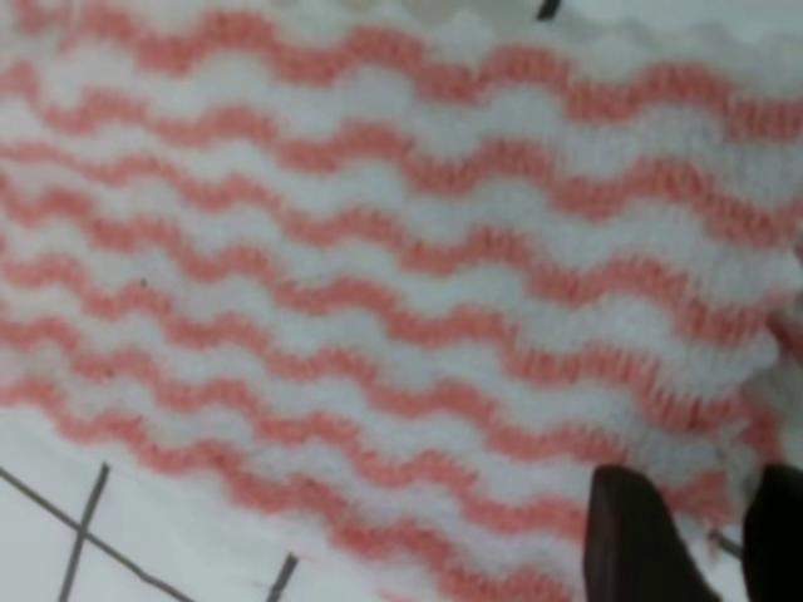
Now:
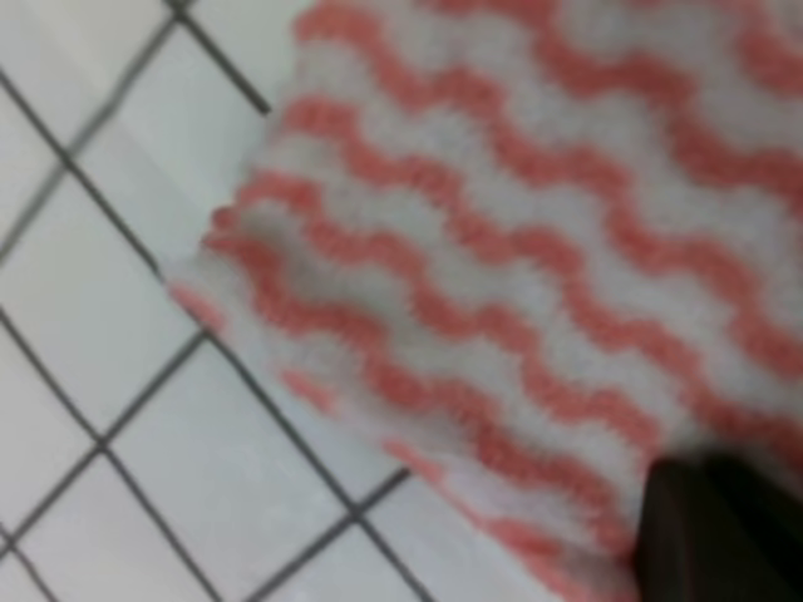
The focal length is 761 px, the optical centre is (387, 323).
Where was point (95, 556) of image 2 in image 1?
out of view
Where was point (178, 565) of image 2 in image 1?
out of view
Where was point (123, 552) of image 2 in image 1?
out of view
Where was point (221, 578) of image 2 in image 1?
out of view
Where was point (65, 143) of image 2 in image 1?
out of view
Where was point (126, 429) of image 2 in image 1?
out of view
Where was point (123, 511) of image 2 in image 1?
out of view
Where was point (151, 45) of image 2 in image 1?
out of view
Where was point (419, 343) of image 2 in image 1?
out of view
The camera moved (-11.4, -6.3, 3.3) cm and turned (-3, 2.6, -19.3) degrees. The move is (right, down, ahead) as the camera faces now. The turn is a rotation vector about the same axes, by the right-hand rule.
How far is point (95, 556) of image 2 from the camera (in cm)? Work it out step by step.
In image 1: out of view, so can't triangulate
Depth by eye ≈ 17.6 cm
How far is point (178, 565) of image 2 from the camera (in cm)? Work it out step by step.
In image 1: out of view, so can't triangulate
Depth by eye ≈ 16.8 cm
